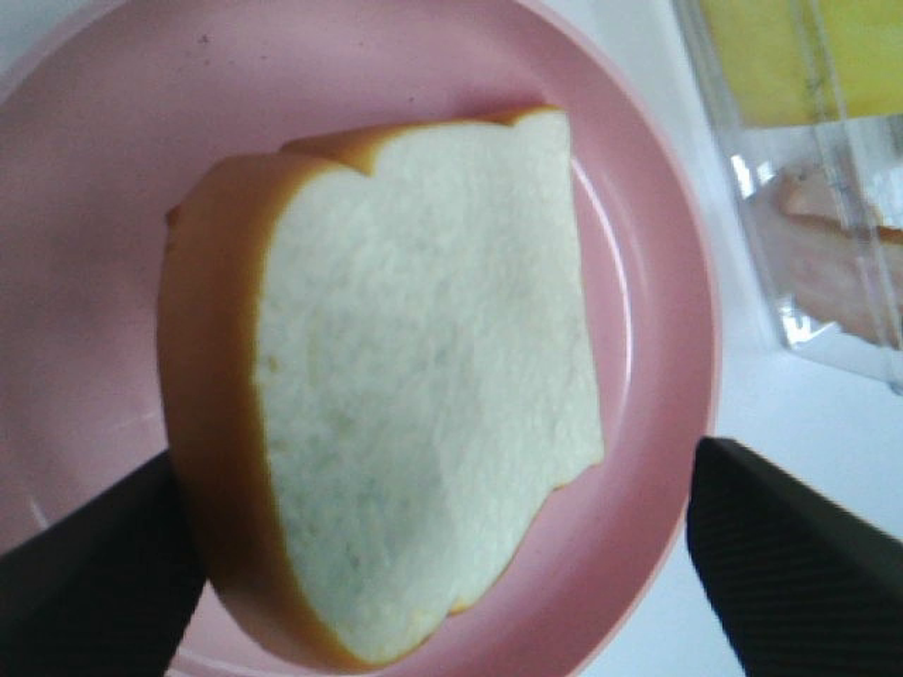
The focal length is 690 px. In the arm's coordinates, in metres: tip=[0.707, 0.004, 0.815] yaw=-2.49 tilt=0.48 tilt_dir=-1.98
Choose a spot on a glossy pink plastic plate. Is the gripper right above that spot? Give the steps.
Glossy pink plastic plate: pixel (146, 90)
Spot straight below the gripper: (325, 386)
Error right in the picture ≈ -0.042 m
Error up in the picture ≈ 0.074 m
Picture right, in the arm's axes = (cos(yaw), sin(yaw)) = (cos(-2.49), sin(-2.49)) = (-0.795, -0.606)
Picture up, in the arm's axes = (-sin(yaw), cos(yaw)) = (0.606, -0.795)
Move = error right × picture right + error up × picture up = -0.042 × (-0.795, -0.606) + 0.074 × (0.606, -0.795) = (0.078, -0.033) m
Goal = tip + move = (0.707, 0.004) + (0.078, -0.033) = (0.785, -0.029) m
Distance to move = √(0.078² + (-0.033)²) = 0.085 m
Lined up (within 0.02 m)? 0.085 ≥ 0.02, so no
